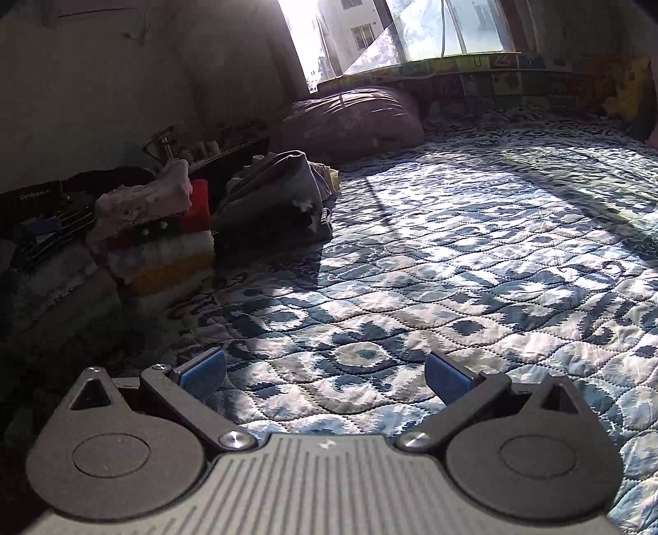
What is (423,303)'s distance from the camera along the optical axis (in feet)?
1.18

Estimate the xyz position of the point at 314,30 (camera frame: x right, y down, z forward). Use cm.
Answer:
(-6.0, -151.3, 142.5)

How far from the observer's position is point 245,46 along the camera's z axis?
1625mm

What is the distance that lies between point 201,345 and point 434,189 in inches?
23.98

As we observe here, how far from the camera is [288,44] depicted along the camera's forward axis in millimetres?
1534

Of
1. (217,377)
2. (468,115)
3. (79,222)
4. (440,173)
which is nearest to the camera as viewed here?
(217,377)

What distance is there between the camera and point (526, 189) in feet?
1.78

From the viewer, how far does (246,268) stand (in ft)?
1.91

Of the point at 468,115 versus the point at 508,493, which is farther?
the point at 468,115

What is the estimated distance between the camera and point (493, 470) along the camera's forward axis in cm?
4.2

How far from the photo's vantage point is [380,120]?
1.17 m

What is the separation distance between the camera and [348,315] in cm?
37.5

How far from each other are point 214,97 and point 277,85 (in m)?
0.55

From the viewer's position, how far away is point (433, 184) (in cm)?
71.8

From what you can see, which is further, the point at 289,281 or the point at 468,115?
the point at 468,115

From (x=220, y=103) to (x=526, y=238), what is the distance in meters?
2.25

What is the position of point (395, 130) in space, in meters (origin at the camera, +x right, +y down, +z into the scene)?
(0.304, -0.628, 1.176)

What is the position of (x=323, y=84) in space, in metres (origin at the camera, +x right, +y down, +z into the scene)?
(-0.004, -1.173, 1.601)

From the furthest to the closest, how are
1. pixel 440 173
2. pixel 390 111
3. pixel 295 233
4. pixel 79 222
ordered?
pixel 390 111 → pixel 440 173 → pixel 295 233 → pixel 79 222

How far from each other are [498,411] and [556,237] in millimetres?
442

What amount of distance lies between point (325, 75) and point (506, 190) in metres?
1.50

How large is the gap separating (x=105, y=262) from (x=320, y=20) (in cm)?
184.5

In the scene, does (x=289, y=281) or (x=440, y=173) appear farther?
(x=440, y=173)
